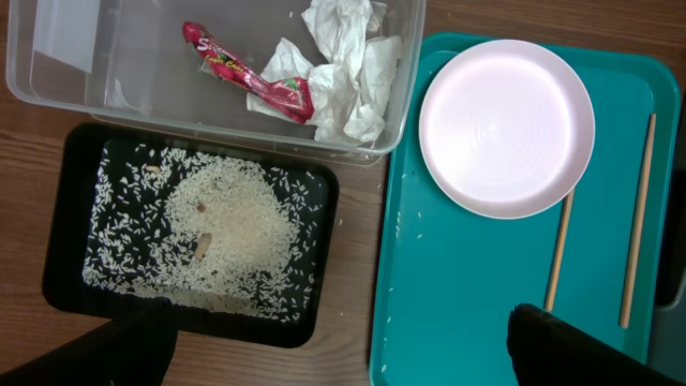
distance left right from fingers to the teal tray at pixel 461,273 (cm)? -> right: 13.0 cm
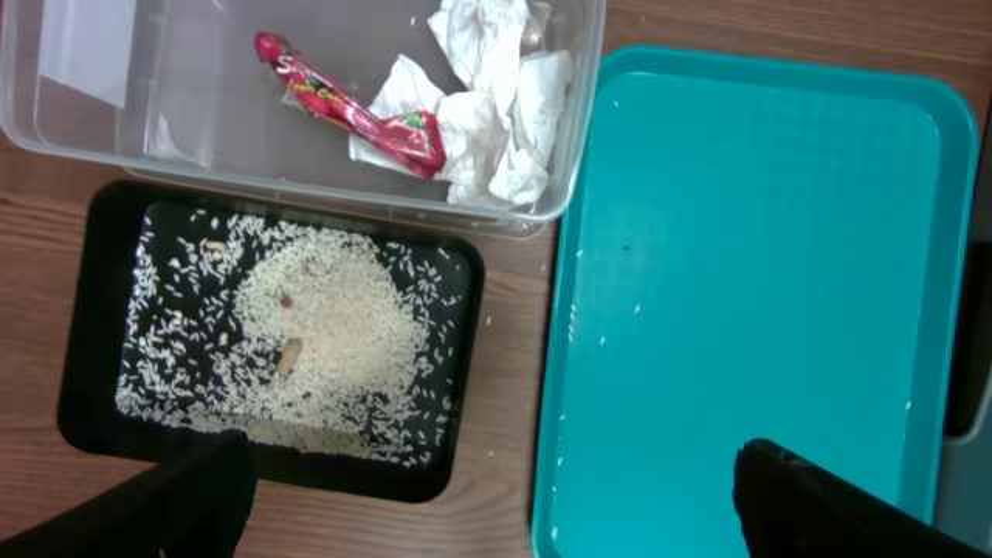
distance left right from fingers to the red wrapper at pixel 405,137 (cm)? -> left: 6.3 cm
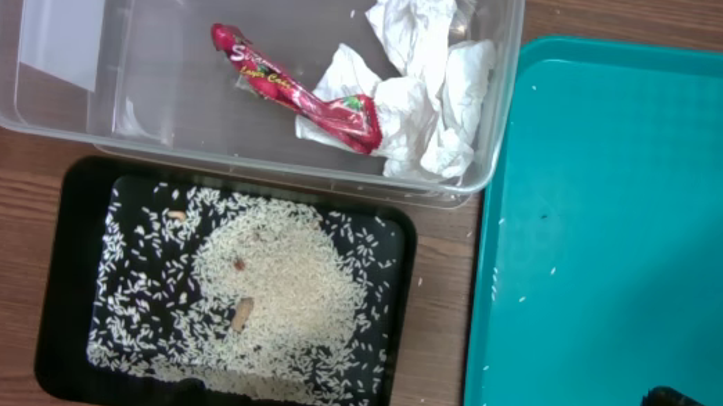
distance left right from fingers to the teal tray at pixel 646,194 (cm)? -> right: 18.7 cm
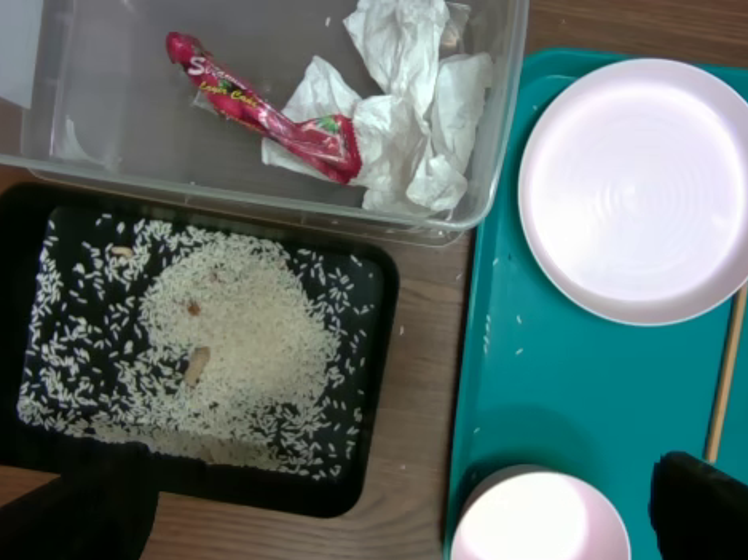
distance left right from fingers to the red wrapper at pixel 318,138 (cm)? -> left: 5.9 cm
